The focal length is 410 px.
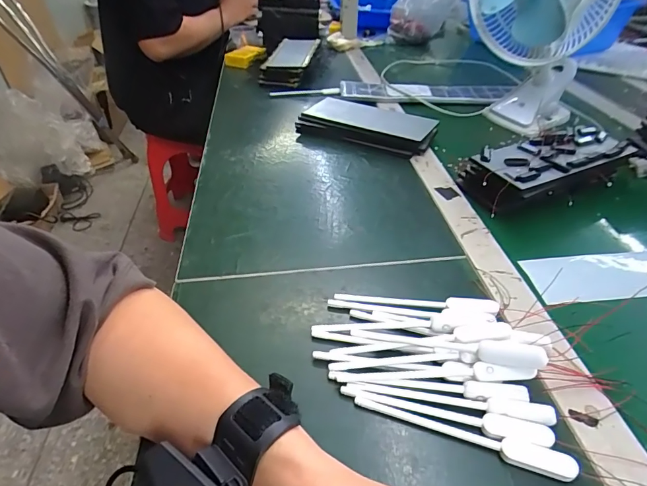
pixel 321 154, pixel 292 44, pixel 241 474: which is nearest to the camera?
pixel 241 474

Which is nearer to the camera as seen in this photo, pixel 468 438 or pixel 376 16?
pixel 468 438

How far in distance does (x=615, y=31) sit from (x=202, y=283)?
3.395 ft

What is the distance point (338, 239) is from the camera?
447 millimetres

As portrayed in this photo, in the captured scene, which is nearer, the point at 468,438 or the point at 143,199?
the point at 468,438

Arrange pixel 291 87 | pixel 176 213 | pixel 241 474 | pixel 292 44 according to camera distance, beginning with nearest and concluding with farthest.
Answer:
pixel 241 474 < pixel 291 87 < pixel 292 44 < pixel 176 213

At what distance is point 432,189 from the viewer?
51.6 centimetres

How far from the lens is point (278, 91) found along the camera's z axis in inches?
30.67

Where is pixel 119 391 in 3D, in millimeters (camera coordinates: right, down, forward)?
(-131, 95, 260)

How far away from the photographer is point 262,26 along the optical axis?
3.371ft

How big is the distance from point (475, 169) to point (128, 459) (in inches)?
39.01

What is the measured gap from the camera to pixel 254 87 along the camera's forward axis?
0.812 metres

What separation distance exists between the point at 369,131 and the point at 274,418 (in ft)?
1.527

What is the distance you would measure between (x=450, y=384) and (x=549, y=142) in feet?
1.154

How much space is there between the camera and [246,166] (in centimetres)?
56.6

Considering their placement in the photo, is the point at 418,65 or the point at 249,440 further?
the point at 418,65

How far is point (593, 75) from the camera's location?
2.855ft

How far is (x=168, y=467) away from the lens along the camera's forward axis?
0.699 ft

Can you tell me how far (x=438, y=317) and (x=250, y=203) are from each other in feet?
0.883

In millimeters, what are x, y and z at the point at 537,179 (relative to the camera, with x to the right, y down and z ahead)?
(236, -70, 450)

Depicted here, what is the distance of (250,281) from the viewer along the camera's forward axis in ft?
1.315

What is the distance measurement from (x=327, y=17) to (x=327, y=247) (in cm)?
106.3

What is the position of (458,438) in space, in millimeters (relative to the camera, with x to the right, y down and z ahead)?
(93, 135, 281)
